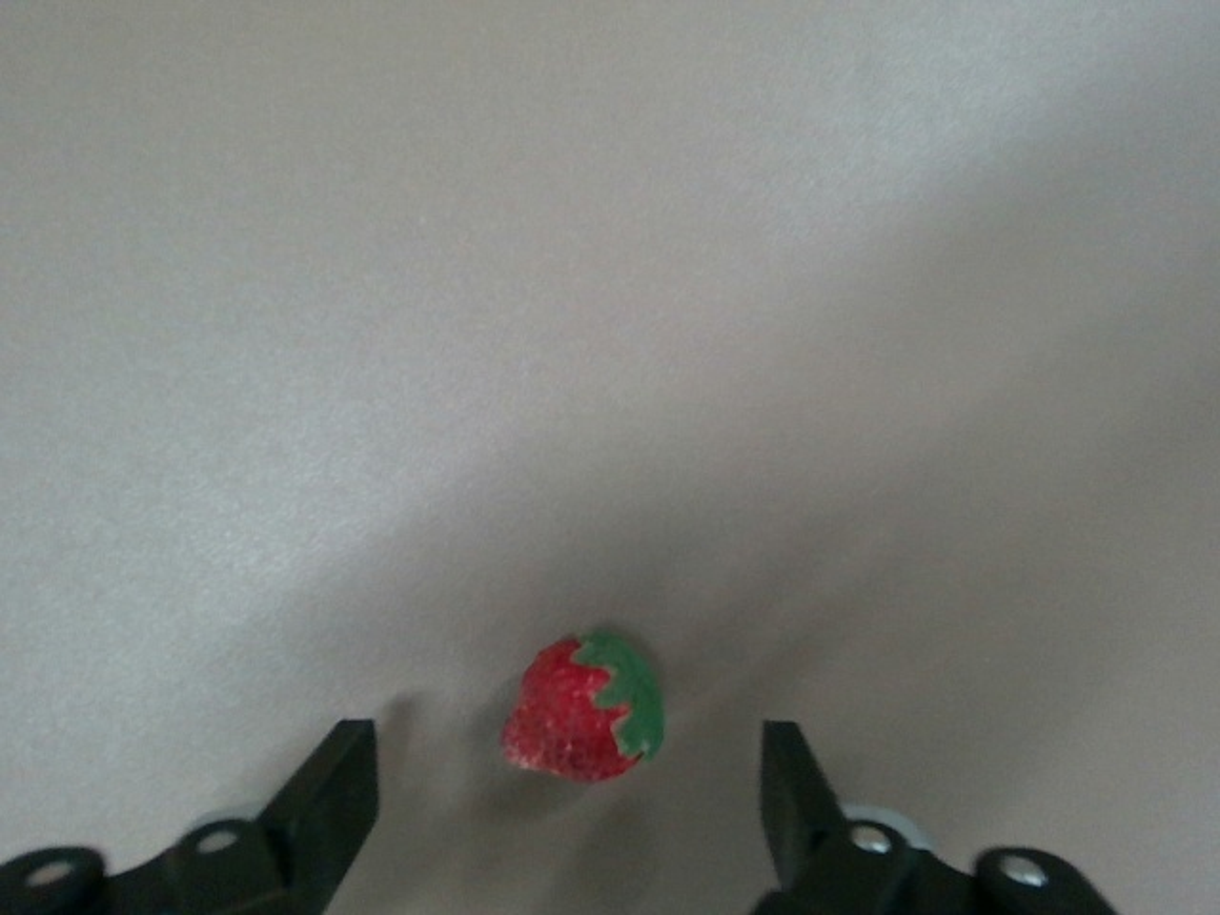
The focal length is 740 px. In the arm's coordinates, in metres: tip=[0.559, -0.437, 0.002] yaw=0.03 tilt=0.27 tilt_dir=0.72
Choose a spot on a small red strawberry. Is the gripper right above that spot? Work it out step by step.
Small red strawberry: at (586, 719)
Where the gripper would land: (569, 745)
Gap right in the picture ≈ 0.001 m
Gap up in the picture ≈ 0.009 m
Picture right, in the arm's axes = (cos(yaw), sin(yaw)) = (cos(0.03), sin(0.03)) = (1.000, 0.030)
Picture up, in the arm's axes = (-sin(yaw), cos(yaw)) = (-0.030, 1.000)
Move = gap right × picture right + gap up × picture up = 0.001 × (1.000, 0.030) + 0.009 × (-0.030, 1.000) = (0.001, 0.009) m
Target = tip + move = (0.559, -0.437) + (0.001, 0.009) = (0.560, -0.428) m
Distance to move = √(0.001² + 0.009²) = 0.009 m
Lined up (within 0.02 m)? 0.009 < 0.02, so yes
